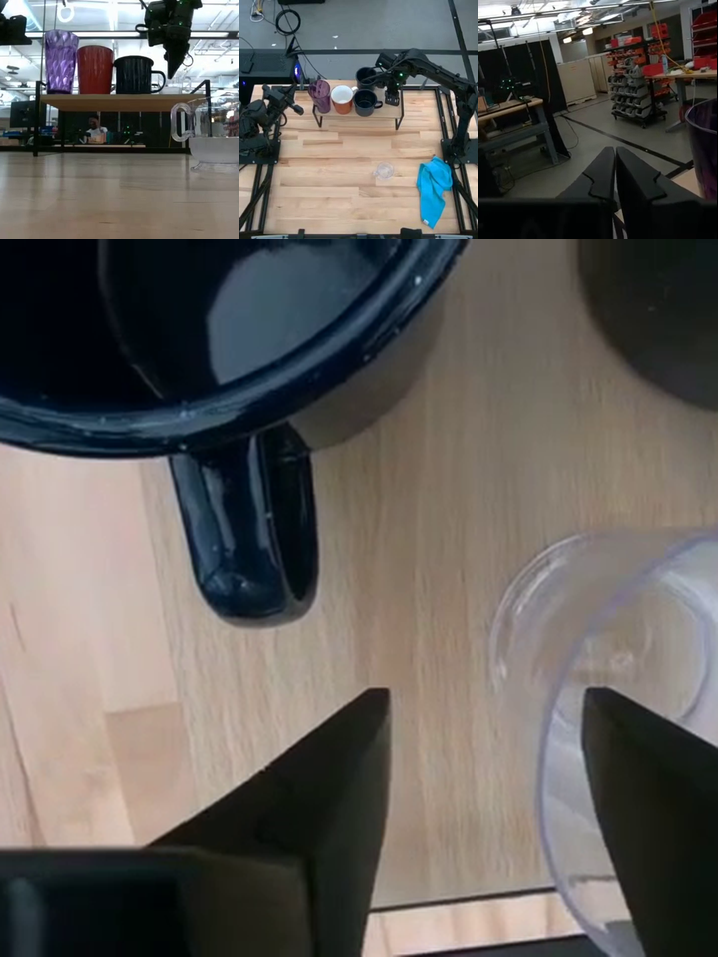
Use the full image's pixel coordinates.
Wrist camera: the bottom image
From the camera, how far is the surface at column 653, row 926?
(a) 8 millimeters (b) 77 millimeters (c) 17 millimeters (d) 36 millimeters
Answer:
b
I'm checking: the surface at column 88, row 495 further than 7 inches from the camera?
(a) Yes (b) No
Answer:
a
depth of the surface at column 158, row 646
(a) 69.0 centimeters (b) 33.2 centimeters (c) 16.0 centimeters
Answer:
b
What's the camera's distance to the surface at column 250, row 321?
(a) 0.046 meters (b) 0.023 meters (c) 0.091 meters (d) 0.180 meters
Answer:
d
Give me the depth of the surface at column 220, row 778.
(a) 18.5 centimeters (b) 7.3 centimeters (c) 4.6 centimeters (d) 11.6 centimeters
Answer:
a
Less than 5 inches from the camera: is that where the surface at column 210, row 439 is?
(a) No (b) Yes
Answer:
b
